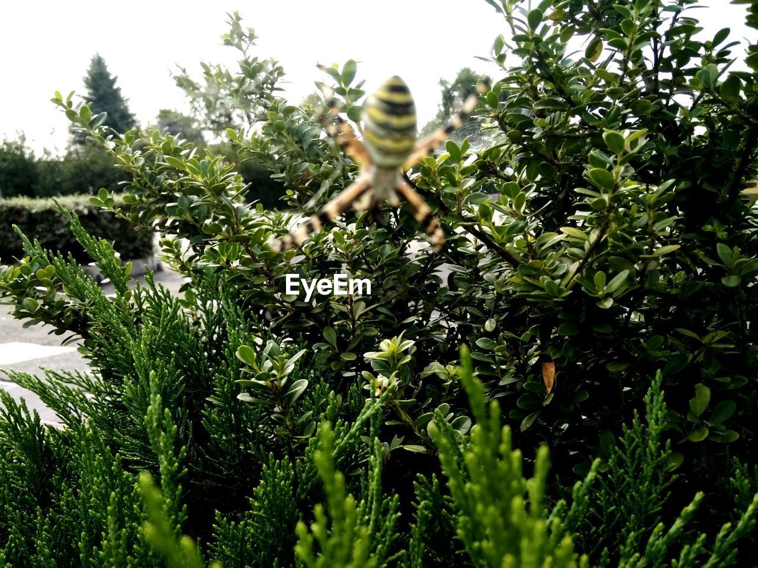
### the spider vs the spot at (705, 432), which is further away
The spot at (705, 432) is farther.

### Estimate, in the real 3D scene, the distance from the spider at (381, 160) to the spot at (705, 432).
Close to 9.3 centimetres.

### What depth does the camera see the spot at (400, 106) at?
9.1 centimetres or so.

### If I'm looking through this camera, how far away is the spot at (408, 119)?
That's 9.1 centimetres.

